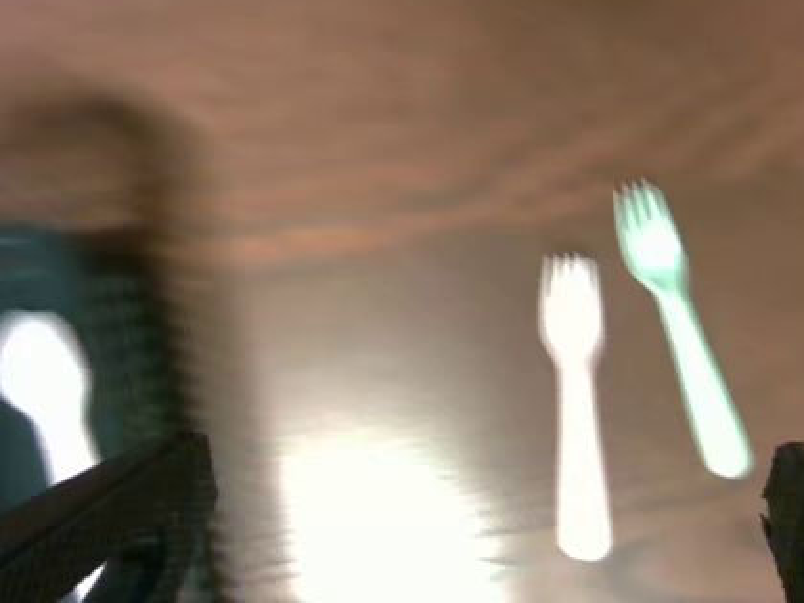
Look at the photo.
**Question:** For the next grasp on the fork at (649, 240), shift left or shift right? Tell me briefly.
**Answer:** right

**Question:** How far into the scene is the fork at (649, 240), counting from the camera (cm)? A rough figure will do. Tell me briefly.
**Answer:** 32 cm.

